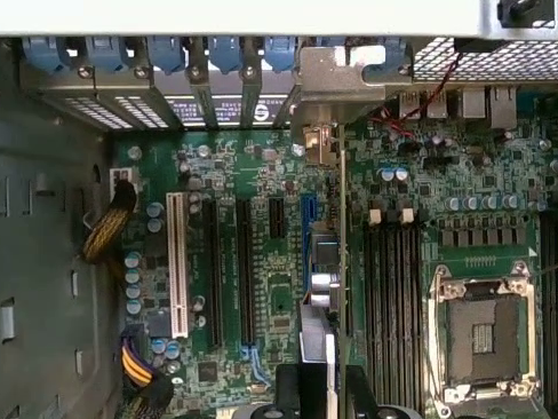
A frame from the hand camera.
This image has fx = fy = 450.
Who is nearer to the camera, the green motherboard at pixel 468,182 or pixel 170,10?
Pixel 170,10 is closer to the camera.

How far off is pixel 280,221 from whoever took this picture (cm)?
Depth: 27.7 cm.

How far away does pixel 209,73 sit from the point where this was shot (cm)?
Its depth is about 17.2 cm.

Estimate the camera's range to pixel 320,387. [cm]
That's 12.0 cm.

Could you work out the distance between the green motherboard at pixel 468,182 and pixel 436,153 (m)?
~0.029 m

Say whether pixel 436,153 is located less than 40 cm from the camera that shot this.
yes

